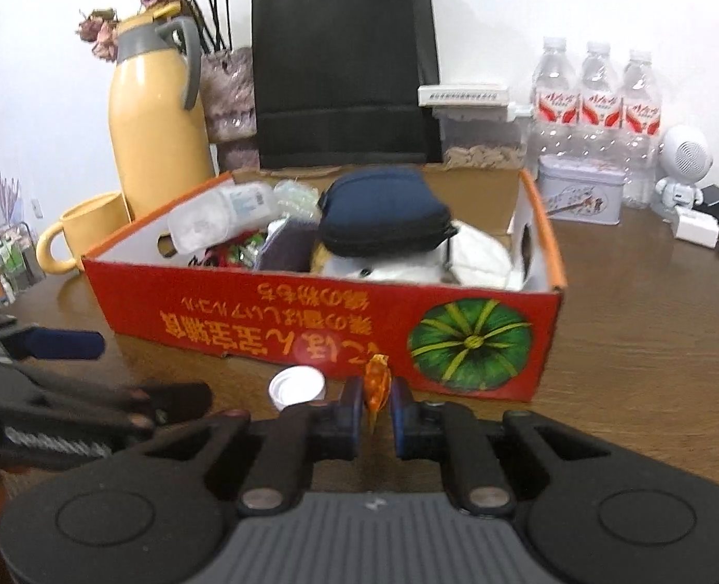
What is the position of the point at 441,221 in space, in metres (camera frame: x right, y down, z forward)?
(0.041, -0.035, 0.187)

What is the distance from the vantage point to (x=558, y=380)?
0.197m

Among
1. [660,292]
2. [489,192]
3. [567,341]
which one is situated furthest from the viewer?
[489,192]

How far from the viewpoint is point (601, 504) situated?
0.046 m

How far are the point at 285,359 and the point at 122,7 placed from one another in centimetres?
94.1

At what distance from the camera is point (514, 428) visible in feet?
0.258

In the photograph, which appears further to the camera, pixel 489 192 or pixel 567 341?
pixel 489 192

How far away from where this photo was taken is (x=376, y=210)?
0.637ft

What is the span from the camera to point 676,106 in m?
0.365

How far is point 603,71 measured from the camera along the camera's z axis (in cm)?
37.3

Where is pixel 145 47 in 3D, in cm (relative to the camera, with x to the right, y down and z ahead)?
(-28.0, -31.3, 36.8)

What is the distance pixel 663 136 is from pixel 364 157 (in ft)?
1.378

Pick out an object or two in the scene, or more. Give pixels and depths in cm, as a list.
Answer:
- brown wooden table (665, 360): 19.2 cm
- small orange wrapped candy (376, 385): 12.3 cm
- red cardboard box (327, 328): 19.6 cm
- white bottle cap (297, 385): 20.5 cm

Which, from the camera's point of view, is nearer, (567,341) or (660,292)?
(567,341)

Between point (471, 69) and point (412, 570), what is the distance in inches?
22.78

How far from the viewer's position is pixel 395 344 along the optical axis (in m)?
0.188

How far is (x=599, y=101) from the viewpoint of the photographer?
0.380 meters

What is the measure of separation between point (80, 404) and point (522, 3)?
61.1 cm
